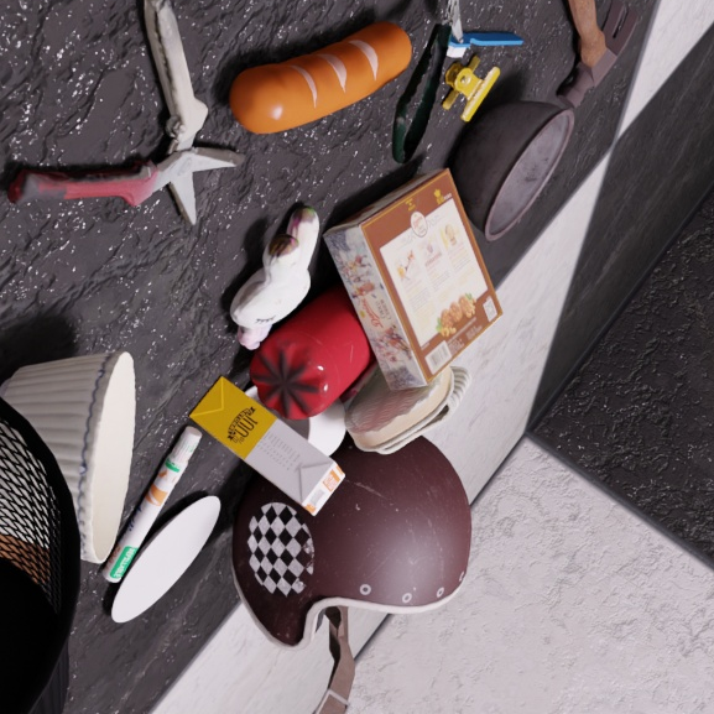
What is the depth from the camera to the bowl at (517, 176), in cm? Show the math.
Opposite edges: (565, 104), (485, 238)
Physical size parallel to the image plane: about 15.0 cm
Size in pixels = sqrt((565 - 485)^2 + (238 - 104)^2) = 156 px
Focal length: about 1140 px
Depth = focal length * physical size / size in pixels = 1140 * 15.0 / 156 = 109.6 cm
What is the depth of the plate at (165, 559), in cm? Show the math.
Opposite edges: (218, 497), (112, 619)
Physical size parallel to the image plane: about 14.4 cm
Size in pixels = sqrt((218 - 112)^2 + (619 - 497)^2) = 162 px
Depth = focal length * physical size / size in pixels = 1140 * 14.4 / 162 = 101.3 cm
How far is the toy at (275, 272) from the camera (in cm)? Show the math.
Opposite edges: (319, 216), (238, 342)
Physical size parallel to the image plane: about 10.9 cm
Size in pixels = sqrt((319 - 238)^2 + (342 - 216)^2) = 150 px
Depth = focal length * physical size / size in pixels = 1140 * 10.9 / 150 = 82.8 cm
